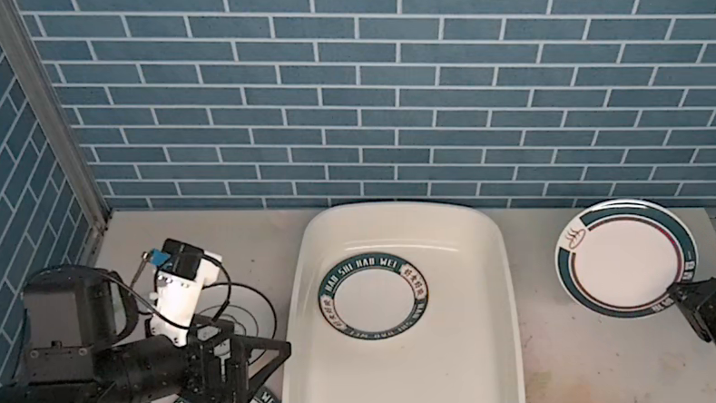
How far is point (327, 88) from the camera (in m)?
1.070
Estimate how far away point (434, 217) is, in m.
1.108
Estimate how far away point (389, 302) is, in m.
1.104
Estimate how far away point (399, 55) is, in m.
1.026
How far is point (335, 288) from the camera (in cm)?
110.7
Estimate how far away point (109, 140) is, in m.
1.149
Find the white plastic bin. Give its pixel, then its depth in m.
(446, 395), 0.994 m
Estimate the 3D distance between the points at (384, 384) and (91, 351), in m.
0.540
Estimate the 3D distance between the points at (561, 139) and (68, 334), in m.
0.871
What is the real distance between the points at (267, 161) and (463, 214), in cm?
36.6
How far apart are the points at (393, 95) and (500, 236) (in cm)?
28.5
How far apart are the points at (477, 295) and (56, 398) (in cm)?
74.4
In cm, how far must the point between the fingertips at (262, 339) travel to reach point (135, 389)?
15.2
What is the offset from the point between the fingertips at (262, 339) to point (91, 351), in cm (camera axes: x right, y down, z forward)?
-10.1, -0.7, -17.2
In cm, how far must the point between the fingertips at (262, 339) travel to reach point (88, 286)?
20.3
